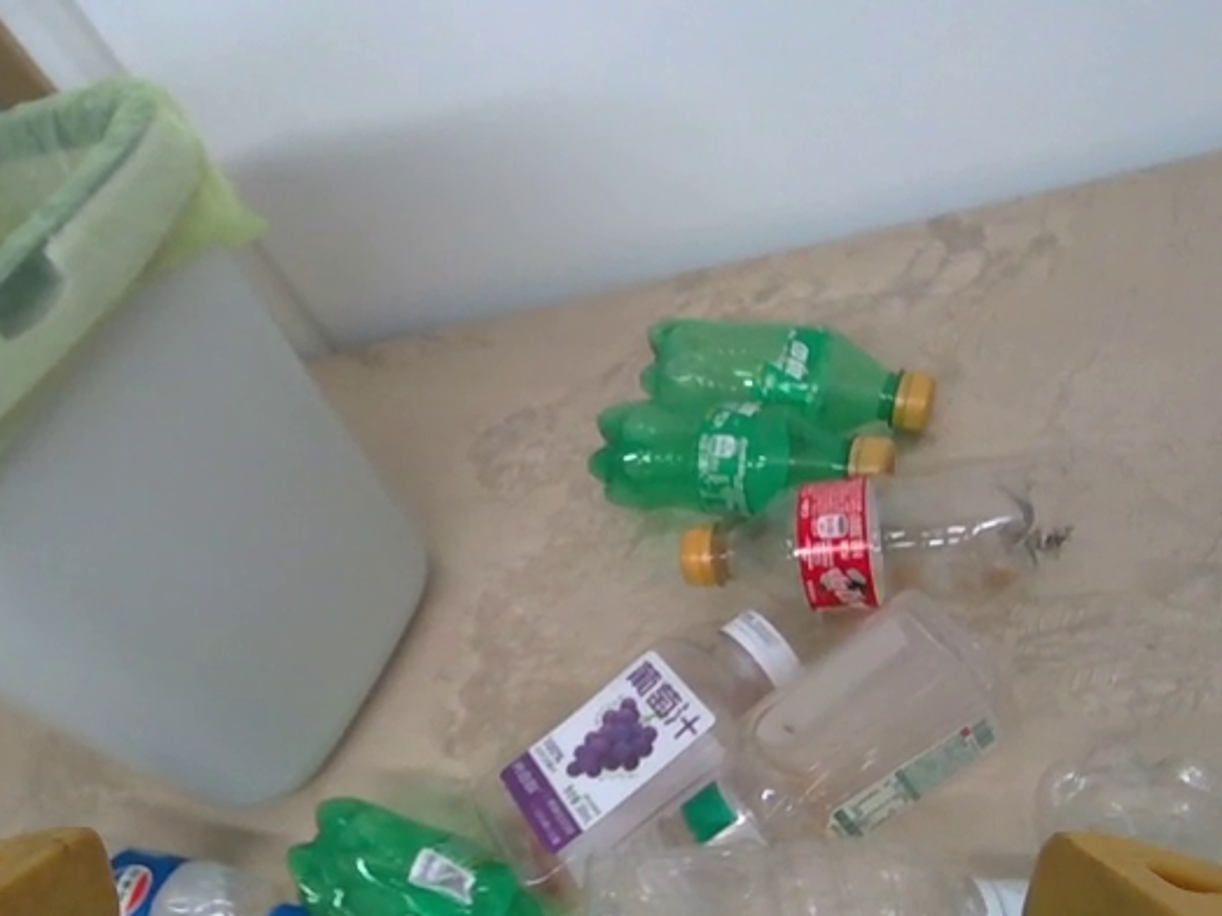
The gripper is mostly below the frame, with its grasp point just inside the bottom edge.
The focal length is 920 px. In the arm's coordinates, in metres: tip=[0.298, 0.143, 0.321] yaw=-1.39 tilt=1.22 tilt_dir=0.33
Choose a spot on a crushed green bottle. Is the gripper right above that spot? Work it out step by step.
Crushed green bottle: at (440, 912)
Spot straight below the gripper: below the image
Gap right in the image ≈ -0.171 m
Gap up in the image ≈ 0.106 m
Image right, in the arm's axes = (cos(yaw), sin(yaw)) = (cos(-1.39), sin(-1.39)) = (0.180, -0.984)
Image up, in the arm's axes = (-sin(yaw), cos(yaw)) = (0.984, 0.180)
Move = gap right × image right + gap up × image up = -0.171 × (0.180, -0.984) + 0.106 × (0.984, 0.180) = (0.074, 0.187) m
Target = tip + move = (0.298, 0.143) + (0.074, 0.187) = (0.372, 0.330) m
Length of the move = √(0.074² + 0.187²) = 0.201 m
Lined up (within 0.02 m)? 0.201 ≥ 0.02, so no
